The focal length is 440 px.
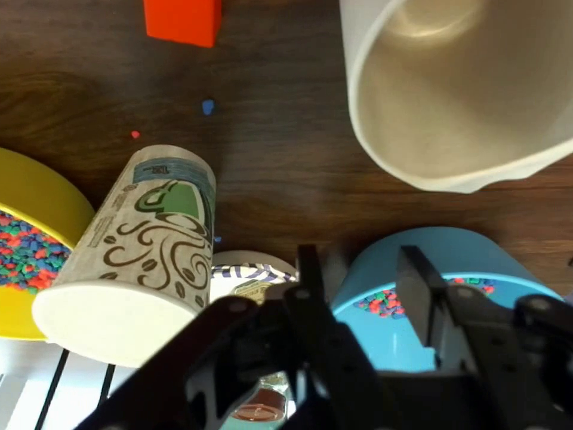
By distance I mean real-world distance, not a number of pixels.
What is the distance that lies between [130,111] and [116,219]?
77 millimetres

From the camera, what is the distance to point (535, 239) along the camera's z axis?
12.71 inches

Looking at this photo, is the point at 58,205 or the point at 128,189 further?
the point at 58,205

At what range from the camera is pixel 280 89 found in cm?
24.3

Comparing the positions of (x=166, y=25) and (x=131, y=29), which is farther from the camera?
(x=131, y=29)

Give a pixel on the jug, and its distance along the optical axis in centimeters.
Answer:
(456,89), 18.0 centimeters

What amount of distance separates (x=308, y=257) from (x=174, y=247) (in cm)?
8.3

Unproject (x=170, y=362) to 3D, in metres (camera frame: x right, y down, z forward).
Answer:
(-0.026, 0.033, 0.097)

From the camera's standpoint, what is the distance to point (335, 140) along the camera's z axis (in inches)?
10.46

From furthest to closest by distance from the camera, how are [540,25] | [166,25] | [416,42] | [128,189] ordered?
[128,189] → [416,42] → [166,25] → [540,25]

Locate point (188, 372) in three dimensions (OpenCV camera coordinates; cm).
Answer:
(-2.1, 3.4, 9.4)

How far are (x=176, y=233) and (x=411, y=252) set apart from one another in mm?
117

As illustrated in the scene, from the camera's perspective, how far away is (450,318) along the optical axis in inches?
4.47

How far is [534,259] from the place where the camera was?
340mm

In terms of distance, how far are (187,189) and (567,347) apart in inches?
7.63

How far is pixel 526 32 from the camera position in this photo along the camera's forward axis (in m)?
0.17

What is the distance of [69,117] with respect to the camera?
263 millimetres

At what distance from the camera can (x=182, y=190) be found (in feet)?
0.80
